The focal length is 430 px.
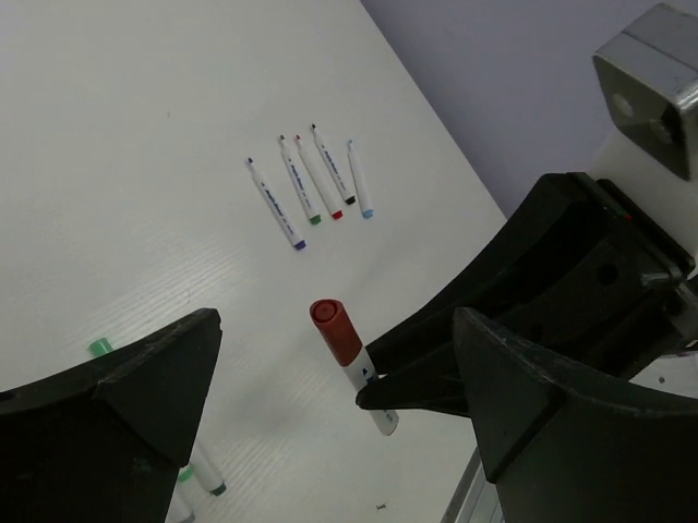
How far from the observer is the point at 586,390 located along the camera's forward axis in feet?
0.24

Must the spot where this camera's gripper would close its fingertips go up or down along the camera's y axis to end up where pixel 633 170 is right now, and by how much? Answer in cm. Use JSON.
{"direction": "up", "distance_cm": 5.2}

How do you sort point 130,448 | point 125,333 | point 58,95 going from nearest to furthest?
point 130,448 → point 125,333 → point 58,95

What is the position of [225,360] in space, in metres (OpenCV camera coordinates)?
(-0.109, 0.080, 0.367)

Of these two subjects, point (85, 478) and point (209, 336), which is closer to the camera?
point (85, 478)

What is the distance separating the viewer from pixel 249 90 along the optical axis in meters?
0.49

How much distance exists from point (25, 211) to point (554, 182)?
1.161ft

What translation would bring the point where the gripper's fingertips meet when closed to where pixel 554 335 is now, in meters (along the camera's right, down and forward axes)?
(0.078, 0.008, 0.001)

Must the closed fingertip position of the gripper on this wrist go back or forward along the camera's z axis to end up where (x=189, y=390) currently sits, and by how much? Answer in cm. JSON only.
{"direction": "back", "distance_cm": 2.8}

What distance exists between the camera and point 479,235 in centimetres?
68.3

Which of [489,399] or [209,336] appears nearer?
[489,399]

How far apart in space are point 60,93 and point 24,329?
205mm

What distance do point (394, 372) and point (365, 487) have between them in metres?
0.28

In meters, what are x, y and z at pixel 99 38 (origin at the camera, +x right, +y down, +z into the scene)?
(-0.239, -0.217, 0.399)

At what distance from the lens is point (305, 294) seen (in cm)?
44.1

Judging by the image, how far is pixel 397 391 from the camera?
180 mm

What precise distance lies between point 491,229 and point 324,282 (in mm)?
372

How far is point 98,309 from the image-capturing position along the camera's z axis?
321mm

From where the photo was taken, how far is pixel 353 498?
394mm

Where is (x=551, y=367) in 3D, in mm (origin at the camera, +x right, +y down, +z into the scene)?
(42, 21, 89)

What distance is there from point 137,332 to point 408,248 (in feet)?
1.13

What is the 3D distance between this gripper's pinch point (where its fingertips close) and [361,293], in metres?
0.34

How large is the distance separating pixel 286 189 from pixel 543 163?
18.96 inches

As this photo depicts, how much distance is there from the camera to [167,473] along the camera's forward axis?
107 mm

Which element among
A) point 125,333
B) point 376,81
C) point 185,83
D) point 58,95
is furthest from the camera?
point 376,81

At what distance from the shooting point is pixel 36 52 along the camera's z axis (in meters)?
0.36

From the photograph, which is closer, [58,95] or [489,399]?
[489,399]
